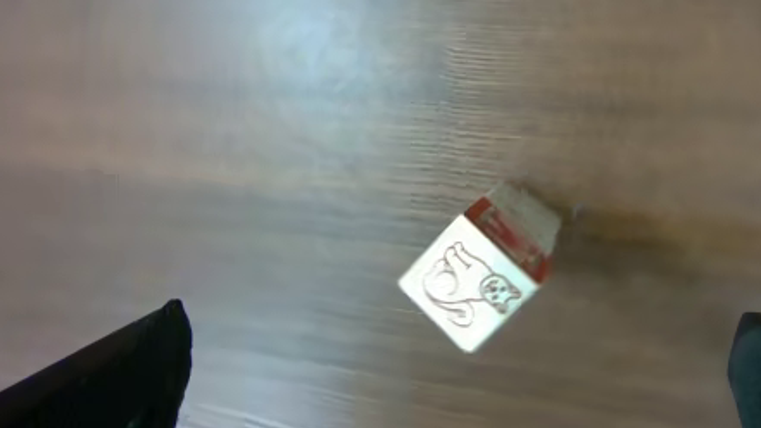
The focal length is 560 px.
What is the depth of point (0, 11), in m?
0.317
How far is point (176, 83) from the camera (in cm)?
28.9
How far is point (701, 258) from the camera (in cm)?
23.1
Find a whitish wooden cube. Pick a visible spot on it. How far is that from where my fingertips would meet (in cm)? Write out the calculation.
Where the fingertips would meet: pixel (459, 338), depth ≈ 9.5 cm
Whitish wooden cube: pixel (478, 271), depth ≈ 16.0 cm
Forward = object depth − fingertip depth = 16.0 − 9.5 = 6.5 cm
Right of the fingertips ≈ 0.5 cm
Down from the fingertips ≈ 0.5 cm
Straight-line distance = √(forward² + right² + down²) = √(6.5² + 0.5² + 0.5²) = 6.5 cm
